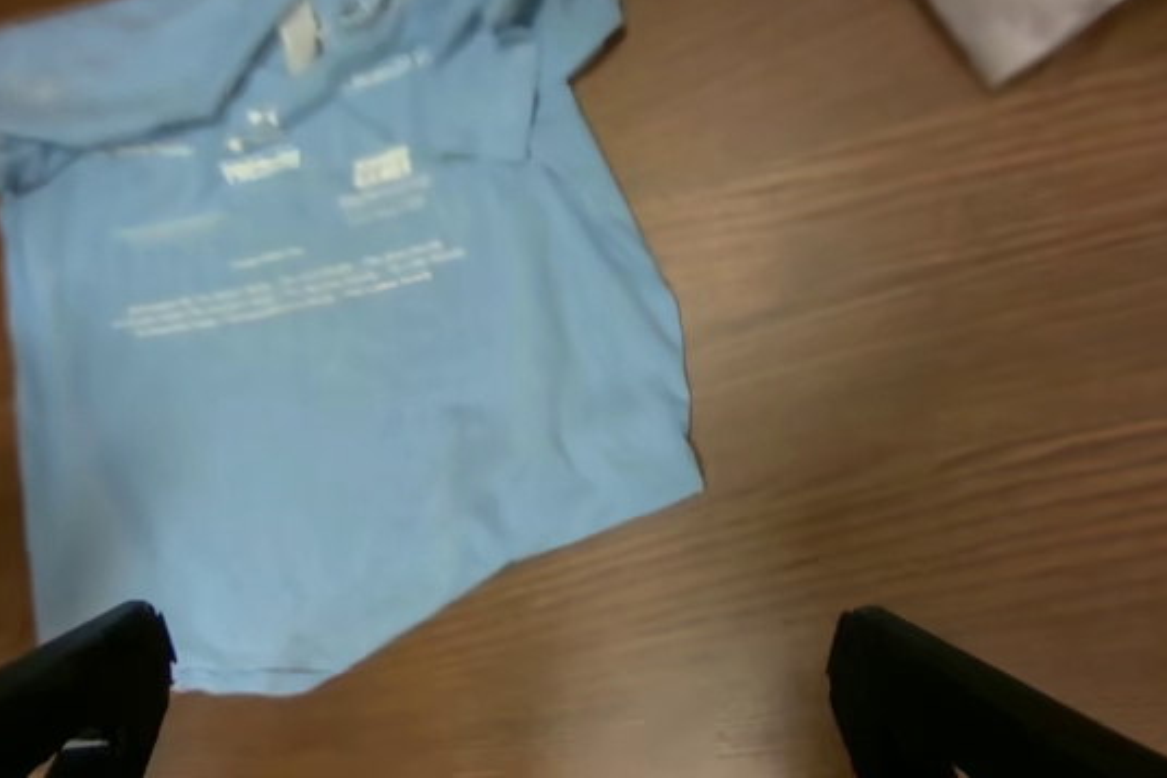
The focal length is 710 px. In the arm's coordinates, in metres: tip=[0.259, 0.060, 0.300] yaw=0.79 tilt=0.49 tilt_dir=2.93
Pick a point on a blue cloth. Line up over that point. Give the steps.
Blue cloth: pixel (353, 389)
Spot straight below the gripper: (658, 437)
Error right in the image ≈ -0.187 m
Error up in the image ≈ 0.024 m
Image right, in the arm's axes = (cos(yaw), sin(yaw)) = (cos(0.79), sin(0.79)) = (0.704, 0.710)
Image up, in the arm's axes = (-sin(yaw), cos(yaw)) = (-0.710, 0.704)
Move = error right × image right + error up × image up = -0.187 × (0.704, 0.710) + 0.024 × (-0.710, 0.704) = (-0.149, -0.116) m
Goal = tip + move = (0.259, 0.060) + (-0.149, -0.116) = (0.110, -0.056) m
Length of the move = √((-0.149)² + (-0.116)²) = 0.189 m
Lined up already (within 0.02 m)? 0.189 ≥ 0.02, so no
